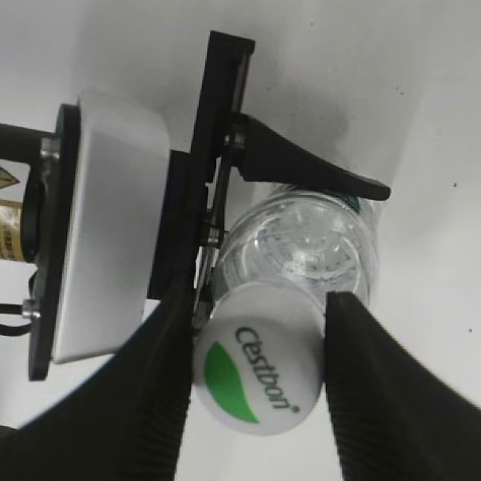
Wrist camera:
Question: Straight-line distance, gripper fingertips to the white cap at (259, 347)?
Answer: Approximately 1.4 cm.

